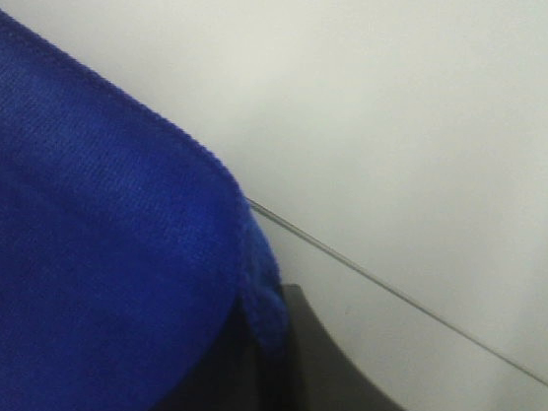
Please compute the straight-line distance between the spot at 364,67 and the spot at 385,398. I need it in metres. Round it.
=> 0.18m.
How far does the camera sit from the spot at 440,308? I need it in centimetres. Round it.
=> 20cm.
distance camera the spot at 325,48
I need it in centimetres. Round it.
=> 23cm.
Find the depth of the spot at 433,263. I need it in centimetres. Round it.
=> 21cm.
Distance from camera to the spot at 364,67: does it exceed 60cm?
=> Nope.
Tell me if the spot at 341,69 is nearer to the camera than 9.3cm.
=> Nope.
